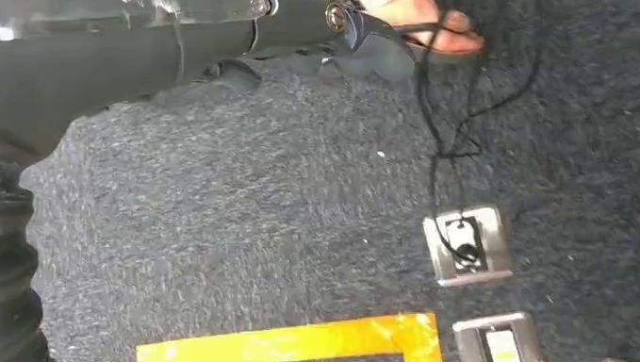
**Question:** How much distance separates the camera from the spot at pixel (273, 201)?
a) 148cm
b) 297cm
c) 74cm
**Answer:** c

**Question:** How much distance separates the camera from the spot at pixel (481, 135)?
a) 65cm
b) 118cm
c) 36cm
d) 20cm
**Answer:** a

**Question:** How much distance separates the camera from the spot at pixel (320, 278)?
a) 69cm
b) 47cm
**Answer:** a

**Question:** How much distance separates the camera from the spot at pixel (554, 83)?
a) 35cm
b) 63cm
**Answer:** b

